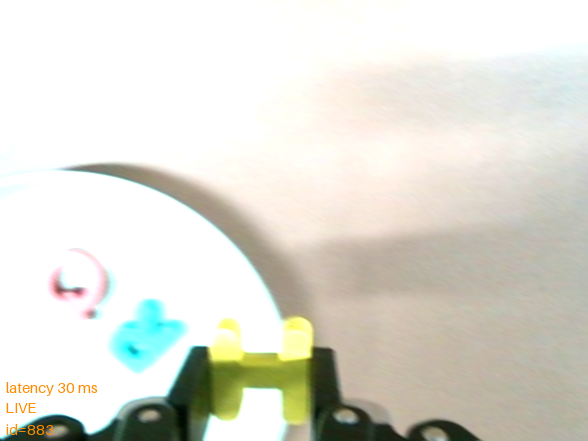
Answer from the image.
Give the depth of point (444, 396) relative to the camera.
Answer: Looks like 27.3 cm.
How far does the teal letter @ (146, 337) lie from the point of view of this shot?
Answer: It's roughly 25.6 cm from the lens.
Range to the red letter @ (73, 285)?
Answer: Close to 25.8 cm.
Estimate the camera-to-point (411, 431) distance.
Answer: I'd estimate 11.3 cm.
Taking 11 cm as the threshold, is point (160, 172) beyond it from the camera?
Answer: Yes
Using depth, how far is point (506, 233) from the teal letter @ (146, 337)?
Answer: They're about 18.6 cm apart.
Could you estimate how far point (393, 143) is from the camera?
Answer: 24.3 cm.
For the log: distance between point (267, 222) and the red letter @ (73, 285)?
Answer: I'd say 10.3 cm.
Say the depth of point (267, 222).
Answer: It's roughly 25.3 cm from the lens.
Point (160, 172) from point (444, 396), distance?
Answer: approx 18.7 cm
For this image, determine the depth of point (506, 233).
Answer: It's roughly 25.2 cm from the lens.
